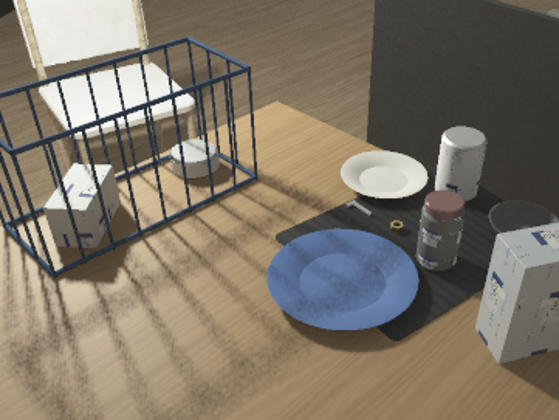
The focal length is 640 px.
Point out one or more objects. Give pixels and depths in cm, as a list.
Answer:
- can [460,161]: 102.6 cm
- box [82,206]: 97.2 cm
- jar [440,230]: 88.4 cm

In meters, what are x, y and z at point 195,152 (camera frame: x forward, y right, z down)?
(1.163, -0.146, -0.100)

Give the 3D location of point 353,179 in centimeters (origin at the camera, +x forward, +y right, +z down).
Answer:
(112.5, 13.1, -5.4)

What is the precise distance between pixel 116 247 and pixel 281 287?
0.27 meters

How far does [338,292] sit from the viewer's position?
90.0cm

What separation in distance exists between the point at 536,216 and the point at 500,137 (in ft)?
1.46

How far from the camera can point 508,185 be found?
1450 millimetres

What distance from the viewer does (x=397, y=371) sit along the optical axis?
78.7 cm

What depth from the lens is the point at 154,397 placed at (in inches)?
30.44

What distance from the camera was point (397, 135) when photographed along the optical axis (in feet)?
5.39

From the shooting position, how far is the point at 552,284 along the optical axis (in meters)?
0.72

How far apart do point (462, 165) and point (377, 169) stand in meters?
0.18

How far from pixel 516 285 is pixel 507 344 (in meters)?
0.10

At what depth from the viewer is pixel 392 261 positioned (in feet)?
3.08

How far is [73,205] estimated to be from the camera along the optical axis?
3.203 feet
